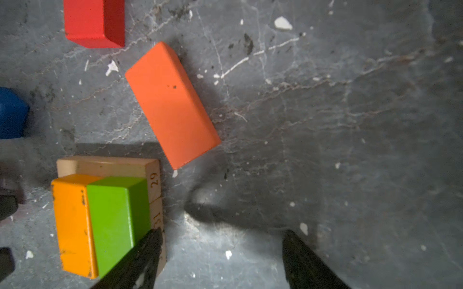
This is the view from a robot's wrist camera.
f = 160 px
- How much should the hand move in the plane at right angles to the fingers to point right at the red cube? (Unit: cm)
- Left by 7.1 cm, up by 10.6 cm
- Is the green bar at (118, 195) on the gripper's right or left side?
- Left
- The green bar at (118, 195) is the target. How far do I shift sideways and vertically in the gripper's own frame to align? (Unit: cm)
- Left by 5.6 cm, up by 2.4 cm
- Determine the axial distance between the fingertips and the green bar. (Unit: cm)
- 0.7 cm
